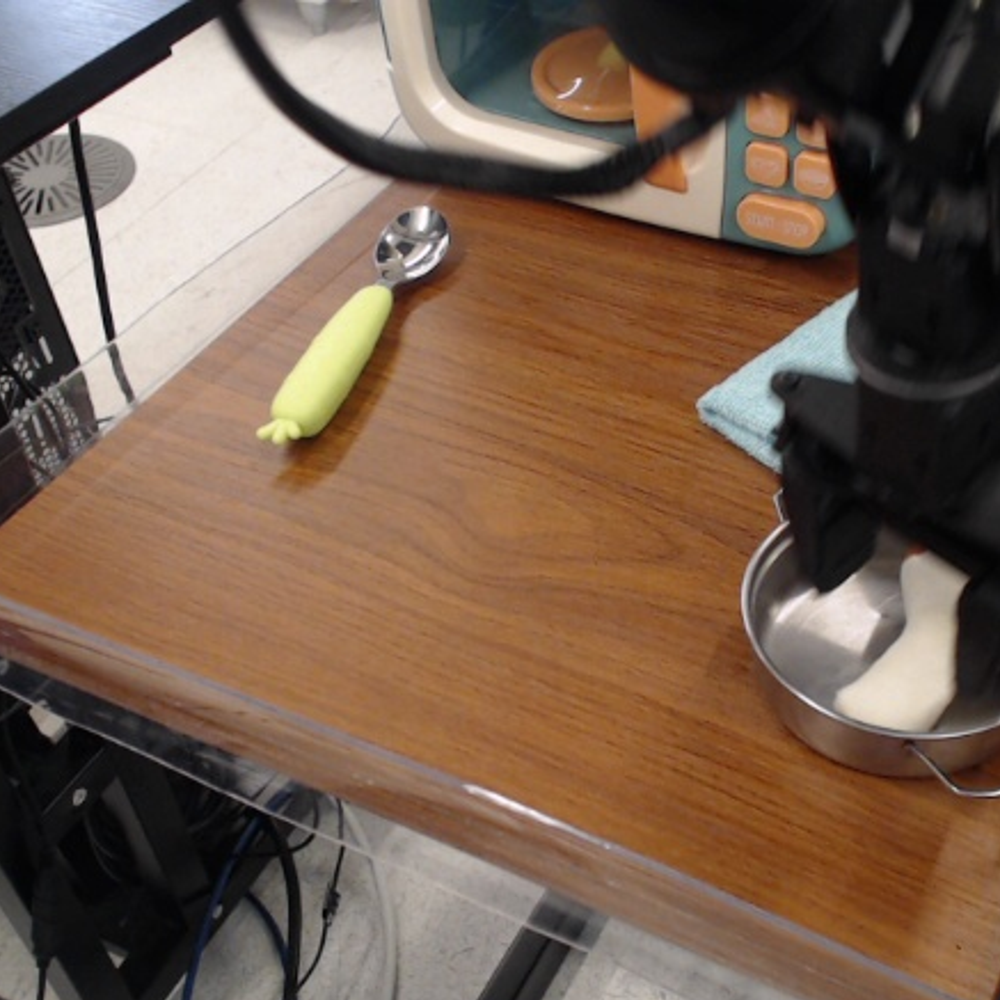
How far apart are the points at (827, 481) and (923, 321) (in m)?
0.08
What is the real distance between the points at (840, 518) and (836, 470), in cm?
2.1
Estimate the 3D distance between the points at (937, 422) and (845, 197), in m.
0.06
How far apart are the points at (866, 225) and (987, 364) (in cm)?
4.2
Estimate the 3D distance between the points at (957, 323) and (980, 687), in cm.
11.9
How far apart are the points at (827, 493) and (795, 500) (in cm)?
1.0
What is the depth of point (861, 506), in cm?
38.0
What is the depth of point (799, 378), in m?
0.38
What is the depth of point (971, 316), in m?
0.30
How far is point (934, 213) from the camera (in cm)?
29.1
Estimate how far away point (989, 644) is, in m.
0.36
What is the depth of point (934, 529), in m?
0.36
